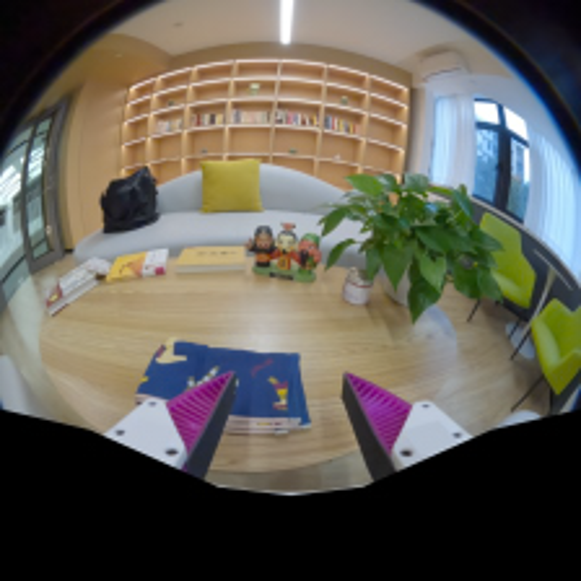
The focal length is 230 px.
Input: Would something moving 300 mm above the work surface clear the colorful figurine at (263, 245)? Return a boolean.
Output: True
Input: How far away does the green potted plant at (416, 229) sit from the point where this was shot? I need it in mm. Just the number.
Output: 373
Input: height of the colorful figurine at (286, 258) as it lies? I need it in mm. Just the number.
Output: 125
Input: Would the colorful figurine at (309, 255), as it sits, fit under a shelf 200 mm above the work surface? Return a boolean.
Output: True
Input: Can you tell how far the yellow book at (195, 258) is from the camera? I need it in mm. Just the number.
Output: 623
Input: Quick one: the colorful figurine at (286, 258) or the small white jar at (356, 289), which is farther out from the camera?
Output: colorful figurine
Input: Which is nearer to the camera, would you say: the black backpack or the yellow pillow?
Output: black backpack
